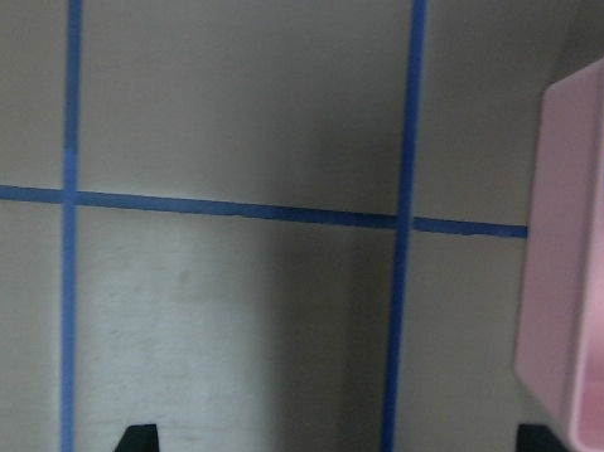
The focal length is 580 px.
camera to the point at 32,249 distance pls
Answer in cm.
Roughly 41.7 centimeters.
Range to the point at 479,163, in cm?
Maybe 42.7 centimeters.
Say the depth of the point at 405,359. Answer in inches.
Estimated at 17.3 inches.
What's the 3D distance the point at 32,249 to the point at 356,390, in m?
Close to 0.259 meters.
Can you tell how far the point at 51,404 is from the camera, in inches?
16.9 inches from the camera.
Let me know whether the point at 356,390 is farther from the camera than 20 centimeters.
Yes.
